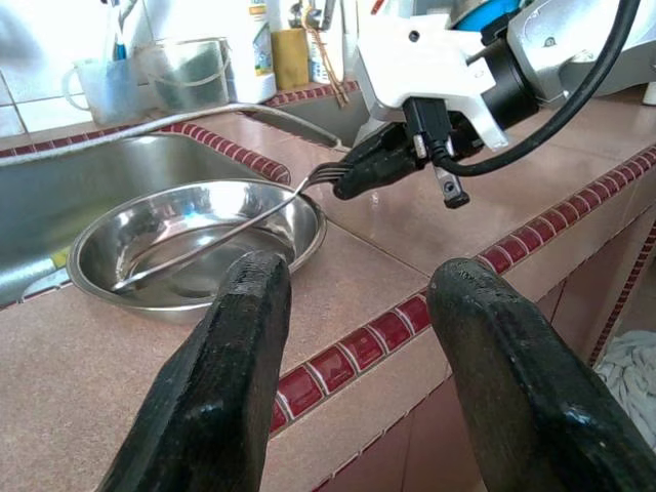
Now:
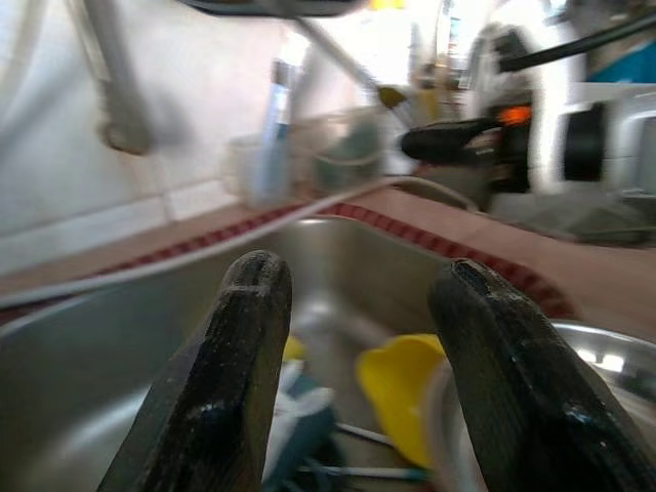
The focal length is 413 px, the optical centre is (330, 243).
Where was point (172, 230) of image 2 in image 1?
[25, 137]
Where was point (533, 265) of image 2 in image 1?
[290, 164]
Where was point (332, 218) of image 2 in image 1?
[171, 135]
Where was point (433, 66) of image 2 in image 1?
[300, 6]
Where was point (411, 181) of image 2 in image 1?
[262, 110]
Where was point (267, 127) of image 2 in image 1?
[107, 48]
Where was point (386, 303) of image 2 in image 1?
hidden
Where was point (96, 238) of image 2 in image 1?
out of view
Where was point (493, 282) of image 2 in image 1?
on the gripper
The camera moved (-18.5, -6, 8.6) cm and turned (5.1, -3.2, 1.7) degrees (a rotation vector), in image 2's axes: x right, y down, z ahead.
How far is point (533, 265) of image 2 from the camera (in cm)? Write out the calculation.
In image 1: (290, 164)
Lens distortion: small
Without the rotation = (290, 164) rotated by (-5.1, 3.2, -1.7) degrees = (312, 203)
Parallax in x = 312 - 533 = -221 px
Pixels from centre = 312 - 330 = -18 px
Depth = (focal length · move right - pixels from centre · move ahead) / parallax = (413 · (-18.5) - (-18) · 8.6) / (-221) = (-7640.5 - (-154.8)) / (-221) = -7485.7 / (-221) = 33.9 cm
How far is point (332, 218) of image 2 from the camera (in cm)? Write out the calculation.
In image 1: (171, 135)
Lens distortion: small
Without the rotation = (171, 135) rotated by (-5.1, 3.2, -1.7) degrees = (197, 179)
Parallax in x = 197 - 332 = -135 px
Pixels from centre = 197 - 330 = -133 px
Depth = (focal length · move right - pixels from centre · move ahead) / parallax = (413 · (-18.5) - (-133) · 8.6) / (-135) = (-7640.5 - (-1143.8)) / (-135) = -6496.7 / (-135) = 48.1 cm
